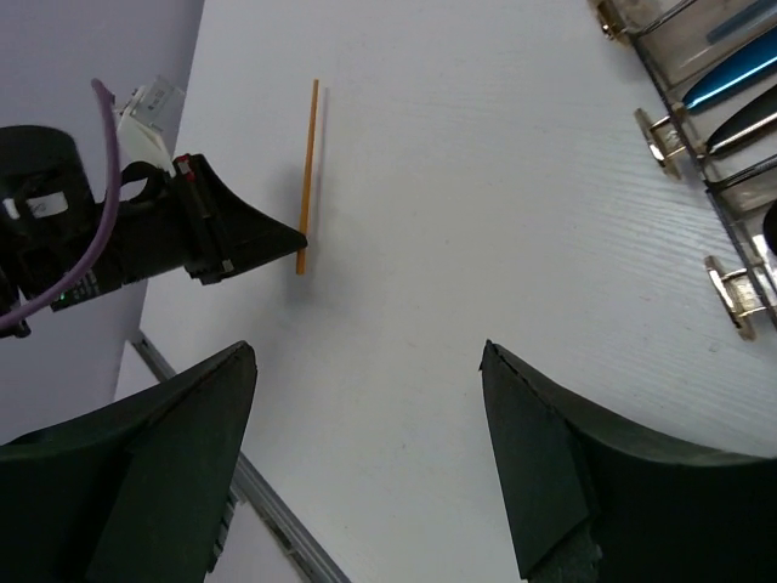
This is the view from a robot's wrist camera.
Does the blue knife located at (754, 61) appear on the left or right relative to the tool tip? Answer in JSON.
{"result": "right"}
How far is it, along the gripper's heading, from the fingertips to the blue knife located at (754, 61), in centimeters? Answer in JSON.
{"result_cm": 15.0}
